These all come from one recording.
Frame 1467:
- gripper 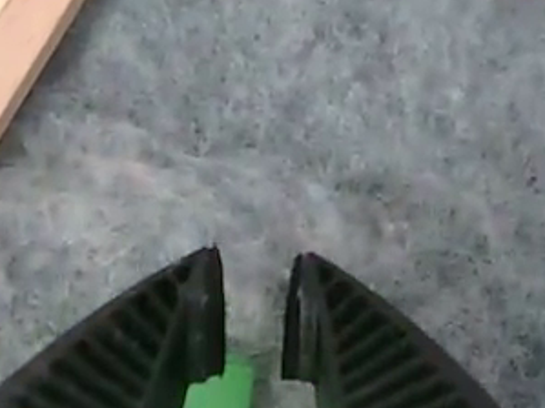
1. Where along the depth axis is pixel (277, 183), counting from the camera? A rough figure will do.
About 0.16 m.
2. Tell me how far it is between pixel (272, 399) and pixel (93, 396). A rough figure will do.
About 0.07 m.
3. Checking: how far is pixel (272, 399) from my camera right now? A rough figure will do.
About 0.16 m.
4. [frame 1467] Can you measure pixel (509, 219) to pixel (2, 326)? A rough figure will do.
About 0.10 m.
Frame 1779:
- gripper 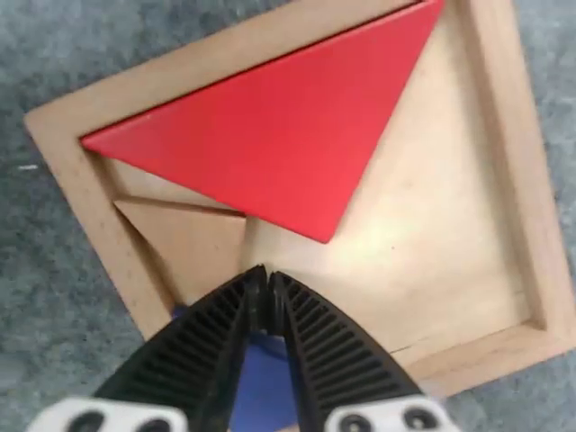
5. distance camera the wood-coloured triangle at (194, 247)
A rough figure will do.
About 0.12 m.
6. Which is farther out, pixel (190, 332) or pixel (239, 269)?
Pixel (239, 269).
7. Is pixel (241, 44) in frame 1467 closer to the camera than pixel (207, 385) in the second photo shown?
No.
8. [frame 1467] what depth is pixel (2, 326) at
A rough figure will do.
About 0.16 m.
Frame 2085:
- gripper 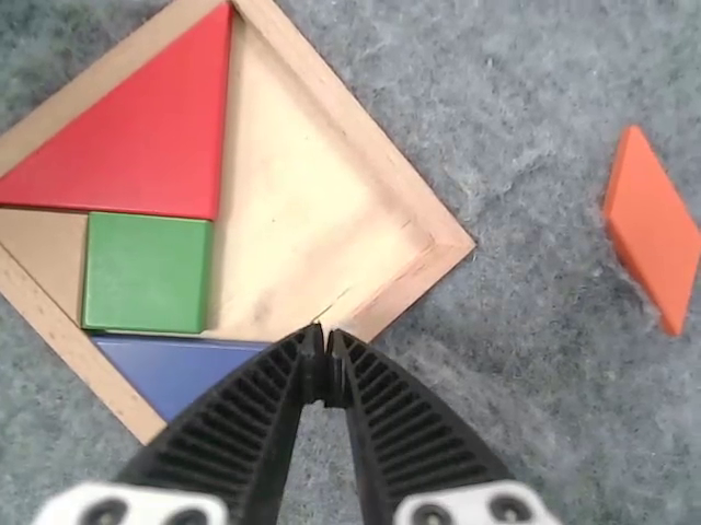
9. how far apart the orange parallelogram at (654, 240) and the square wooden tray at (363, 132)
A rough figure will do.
About 0.11 m.
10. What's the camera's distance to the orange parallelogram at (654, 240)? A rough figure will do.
About 0.18 m.
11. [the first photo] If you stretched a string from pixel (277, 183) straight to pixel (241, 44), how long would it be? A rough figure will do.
About 0.03 m.
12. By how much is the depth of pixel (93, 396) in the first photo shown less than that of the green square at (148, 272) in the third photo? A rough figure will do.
0.05 m.
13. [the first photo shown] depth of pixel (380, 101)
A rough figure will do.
About 0.16 m.
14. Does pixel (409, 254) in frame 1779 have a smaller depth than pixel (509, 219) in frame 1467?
Yes.
